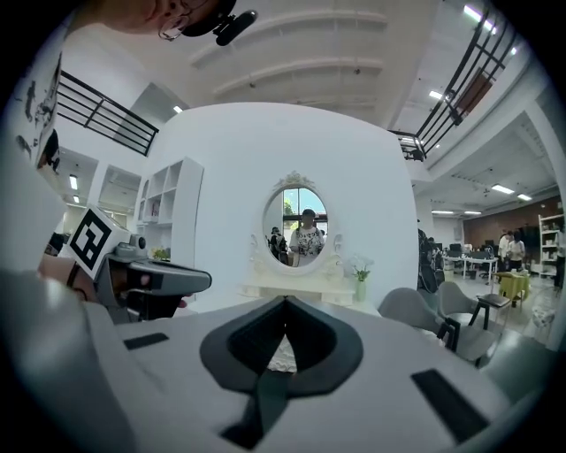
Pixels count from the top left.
(1) I want to know how far the spot at (229, 124) is from the spot at (377, 228). [centimetres]
Solution: 173.6 centimetres
(2) Is the spot at (229, 124) out past 200 centimetres from the camera? Yes or no?
Solution: no
(3) How far does the spot at (377, 228) lie from the point of view of this shot, in centimetres?
Solution: 77.5 centimetres
(4) How far does the camera sit from the spot at (171, 191), in centimetres?
Solution: 101.0 centimetres
(5) Compare the spot at (256, 109) with the spot at (368, 206): which one is closer to the camera?
Solution: the spot at (368, 206)
(6) Need depth of the spot at (251, 237) from the camera. [centimetres]
Solution: 95.2 centimetres
